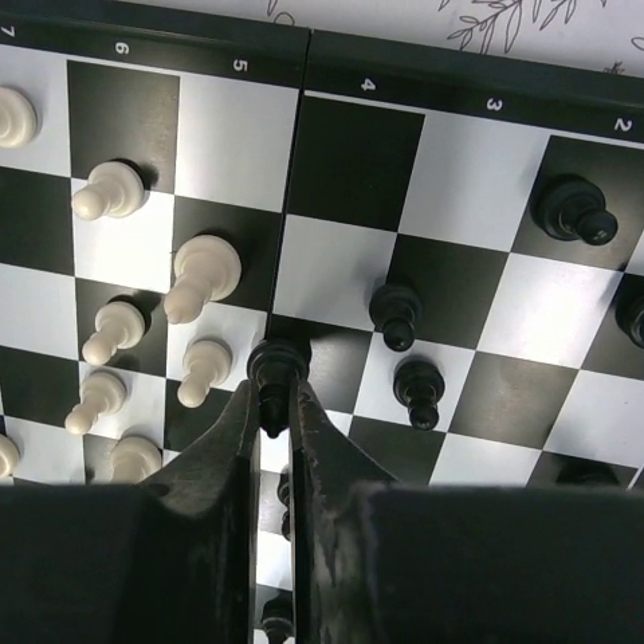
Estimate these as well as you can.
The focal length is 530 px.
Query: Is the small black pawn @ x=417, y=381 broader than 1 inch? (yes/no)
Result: No.
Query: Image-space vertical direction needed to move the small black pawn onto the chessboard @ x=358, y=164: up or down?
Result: Up.
